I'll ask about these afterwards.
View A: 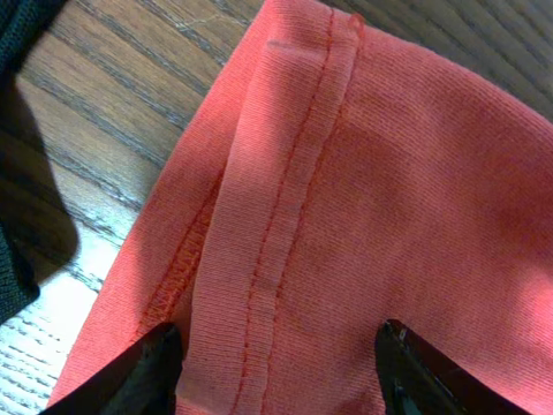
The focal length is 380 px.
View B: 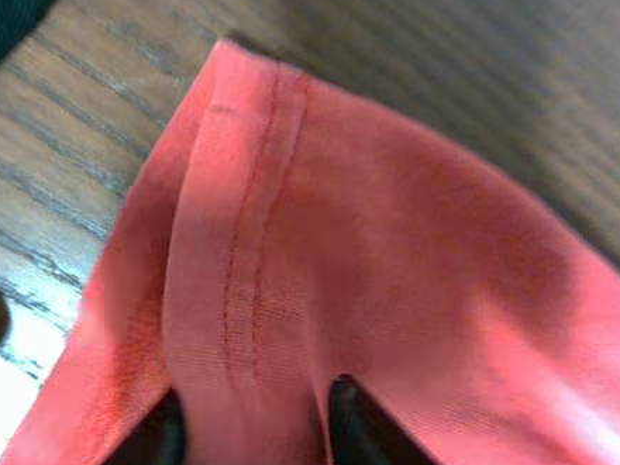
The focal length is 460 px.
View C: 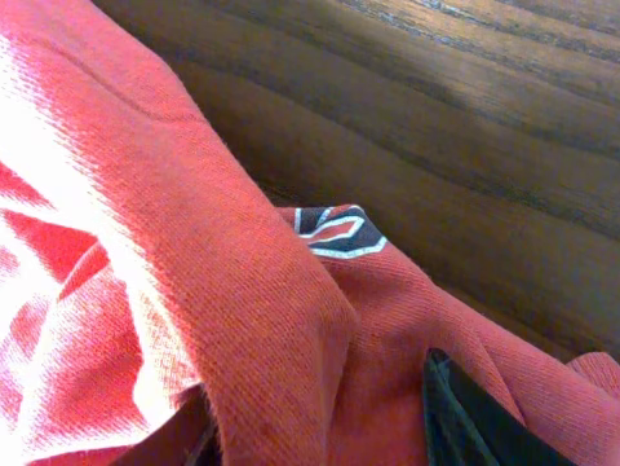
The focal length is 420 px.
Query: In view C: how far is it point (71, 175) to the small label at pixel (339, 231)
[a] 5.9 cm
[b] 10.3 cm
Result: a
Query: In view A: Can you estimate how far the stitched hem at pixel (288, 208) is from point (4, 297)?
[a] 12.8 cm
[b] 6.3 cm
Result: b
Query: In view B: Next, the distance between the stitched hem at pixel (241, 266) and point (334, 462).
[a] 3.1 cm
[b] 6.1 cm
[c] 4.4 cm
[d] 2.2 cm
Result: c
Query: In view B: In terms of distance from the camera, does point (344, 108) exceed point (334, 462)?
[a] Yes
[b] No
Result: a
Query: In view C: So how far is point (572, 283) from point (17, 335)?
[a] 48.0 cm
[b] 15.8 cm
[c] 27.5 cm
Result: b
